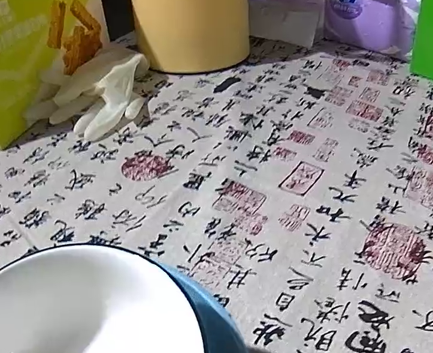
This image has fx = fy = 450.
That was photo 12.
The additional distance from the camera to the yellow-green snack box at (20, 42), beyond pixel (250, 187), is 2 inches.
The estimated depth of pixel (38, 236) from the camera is 13 inches.
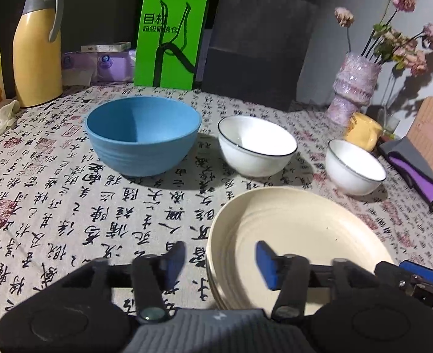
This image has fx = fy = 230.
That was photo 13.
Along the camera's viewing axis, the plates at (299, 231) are 10 inches out.
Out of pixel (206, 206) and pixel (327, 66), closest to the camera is pixel (206, 206).
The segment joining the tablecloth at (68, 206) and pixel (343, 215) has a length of 13 inches.
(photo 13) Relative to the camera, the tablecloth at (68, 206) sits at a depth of 9 inches.
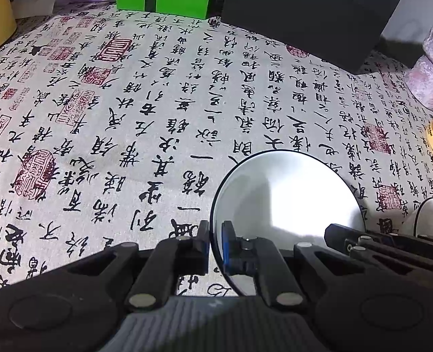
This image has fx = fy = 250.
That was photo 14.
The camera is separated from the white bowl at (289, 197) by 8 inches.
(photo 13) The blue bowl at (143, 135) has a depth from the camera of 14 inches.
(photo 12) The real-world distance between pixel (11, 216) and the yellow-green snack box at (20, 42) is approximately 8 inches.
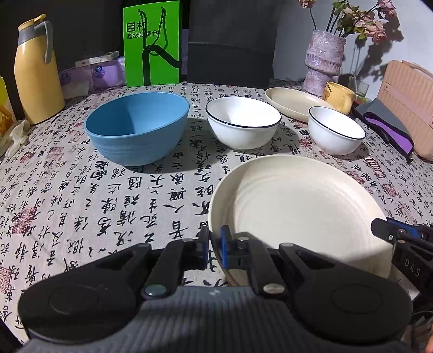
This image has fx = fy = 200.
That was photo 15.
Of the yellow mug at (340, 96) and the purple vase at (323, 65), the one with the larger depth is the purple vase.
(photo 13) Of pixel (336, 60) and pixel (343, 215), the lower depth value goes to pixel (343, 215).
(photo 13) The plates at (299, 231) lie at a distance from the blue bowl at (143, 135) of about 10 inches.
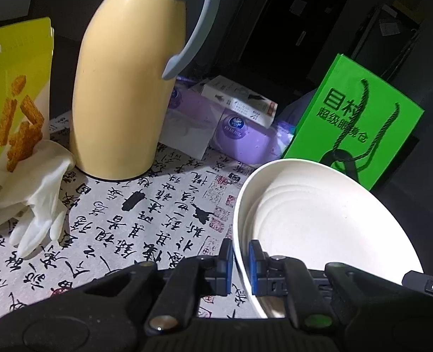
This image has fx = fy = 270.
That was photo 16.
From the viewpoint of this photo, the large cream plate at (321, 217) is 8 inches away.
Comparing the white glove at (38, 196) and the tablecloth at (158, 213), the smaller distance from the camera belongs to the white glove.
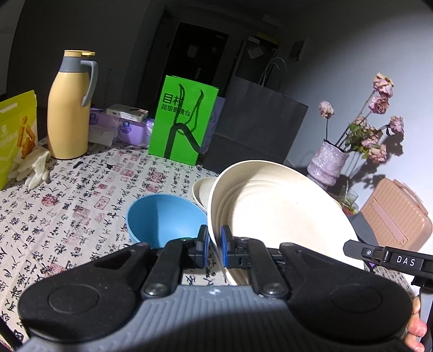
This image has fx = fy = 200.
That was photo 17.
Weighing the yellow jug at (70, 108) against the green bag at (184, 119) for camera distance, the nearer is the yellow jug.
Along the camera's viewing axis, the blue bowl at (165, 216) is 16 inches out.
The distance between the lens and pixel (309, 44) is 67 inches.
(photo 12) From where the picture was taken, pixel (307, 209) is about 13 inches away.
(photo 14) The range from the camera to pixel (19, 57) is 11 inches.
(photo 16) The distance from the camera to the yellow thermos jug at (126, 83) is 11 inches.
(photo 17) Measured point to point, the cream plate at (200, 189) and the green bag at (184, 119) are 9 inches apart.
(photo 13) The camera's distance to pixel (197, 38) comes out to 21 inches.
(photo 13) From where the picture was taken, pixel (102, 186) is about 10 inches away.
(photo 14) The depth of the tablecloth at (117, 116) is 10 inches.
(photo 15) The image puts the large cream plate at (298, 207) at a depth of 8 inches.
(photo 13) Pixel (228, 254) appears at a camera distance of 8 inches.
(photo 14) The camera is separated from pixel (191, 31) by 13 inches.
